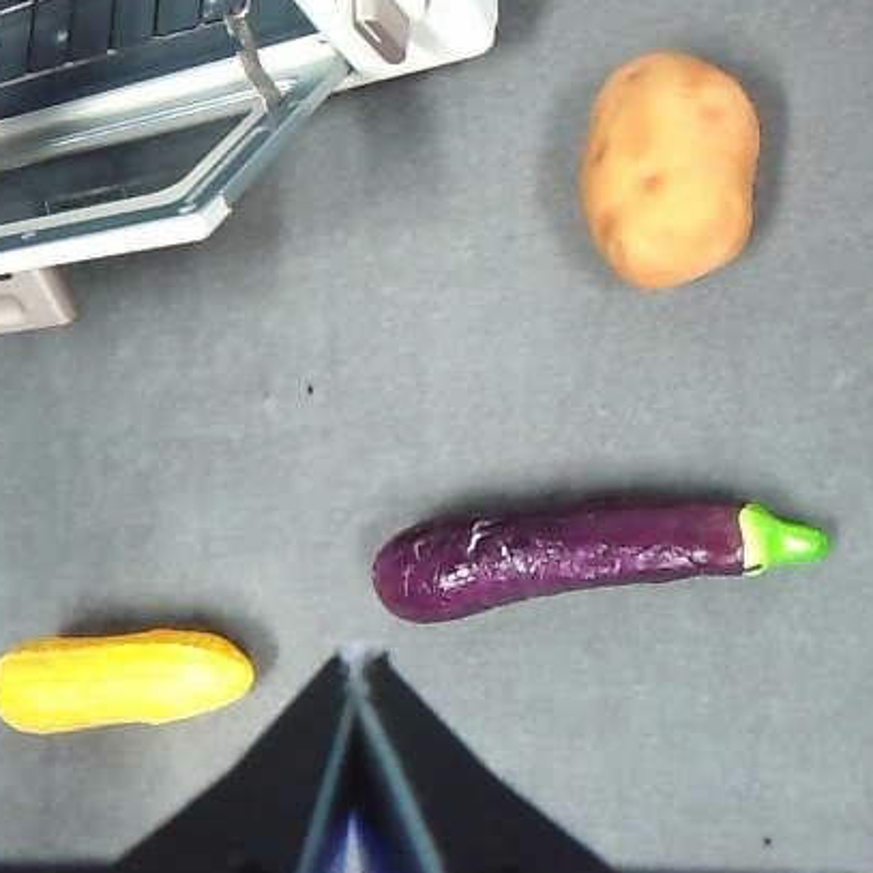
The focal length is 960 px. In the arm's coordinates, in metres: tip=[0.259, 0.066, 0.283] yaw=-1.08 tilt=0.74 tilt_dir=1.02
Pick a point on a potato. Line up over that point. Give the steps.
Potato: at (670, 170)
Where the gripper would land: (653, 719)
Error right in the picture ≈ 0.028 m
Error up in the picture ≈ 0.193 m
Picture right, in the arm's axes = (cos(yaw), sin(yaw)) = (cos(-1.08), sin(-1.08)) = (0.471, -0.882)
Picture up, in the arm's axes = (-sin(yaw), cos(yaw)) = (0.882, 0.471)
Move = error right × picture right + error up × picture up = 0.028 × (0.471, -0.882) + 0.193 × (0.882, 0.471) = (0.183, 0.066) m
Target = tip + move = (0.259, 0.066) + (0.183, 0.066) = (0.442, 0.132) m
Length of the move = √(0.183² + 0.066²) = 0.195 m
Lined up to begin with (within 0.02 m)? 0.195 ≥ 0.02, so no
